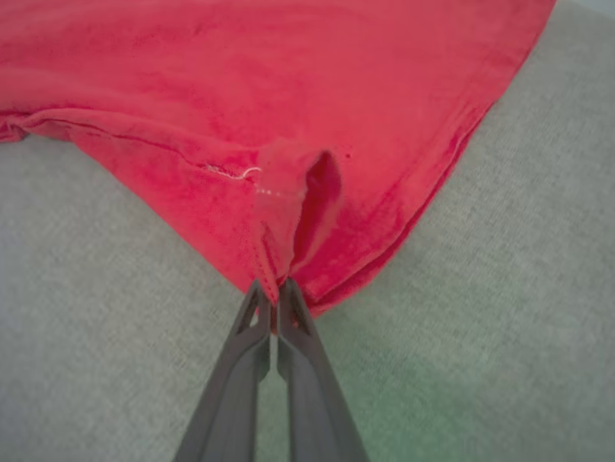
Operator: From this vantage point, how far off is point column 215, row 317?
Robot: Approx. 5.3 in.
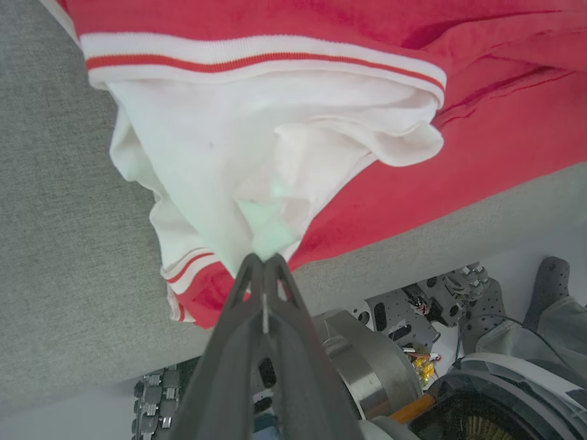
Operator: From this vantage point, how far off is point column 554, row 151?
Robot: Approx. 10.2 in.
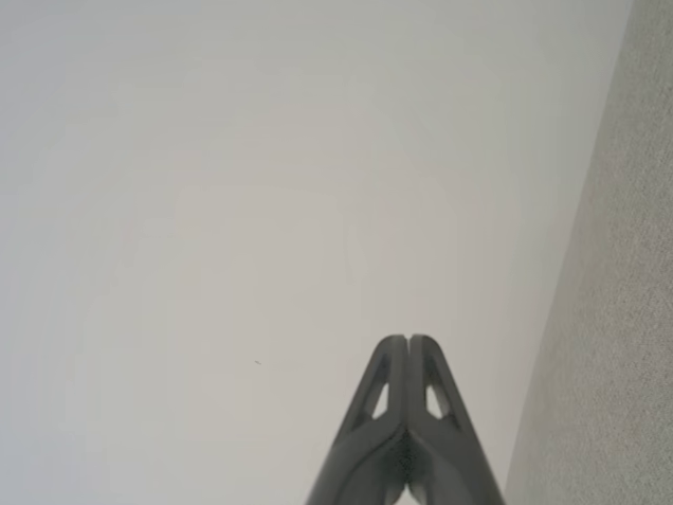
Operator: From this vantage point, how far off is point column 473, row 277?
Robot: Approx. 22.8 in.
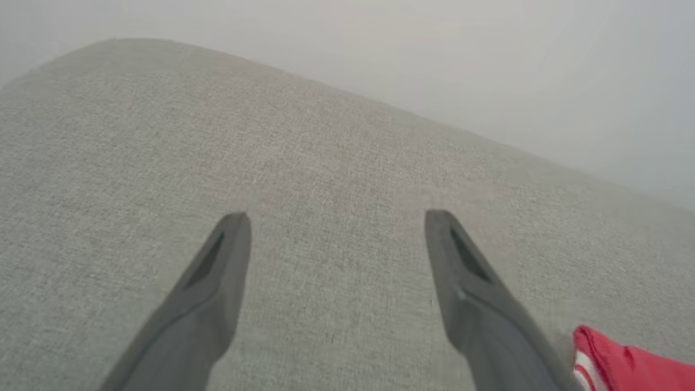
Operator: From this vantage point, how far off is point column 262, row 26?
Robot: Approx. 22.9 in.
